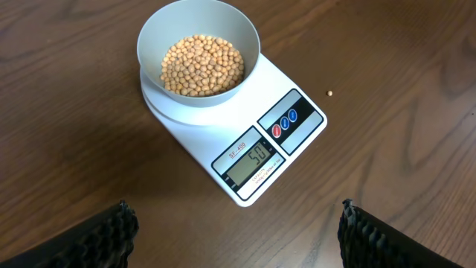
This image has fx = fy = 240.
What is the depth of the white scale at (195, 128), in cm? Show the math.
Real size ≈ 15.2 cm
Edge pixels: (185, 149), (271, 63)
Size in pixels = √((271 − 185)² + (149 − 63)²) = 122 px
Depth = focal length × real size / size in pixels = 240 × 15.2 / 122 = 29.9 cm
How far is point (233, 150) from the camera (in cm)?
27.0
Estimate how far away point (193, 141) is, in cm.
26.8
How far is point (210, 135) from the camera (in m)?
0.271
